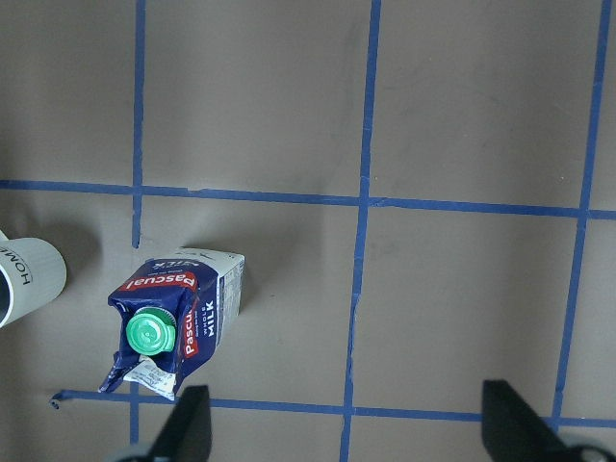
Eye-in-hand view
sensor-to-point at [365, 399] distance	507 mm
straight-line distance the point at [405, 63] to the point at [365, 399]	372 mm
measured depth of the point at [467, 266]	487 mm
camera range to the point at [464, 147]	471 mm
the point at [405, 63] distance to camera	461 mm
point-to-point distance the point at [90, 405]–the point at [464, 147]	510 mm
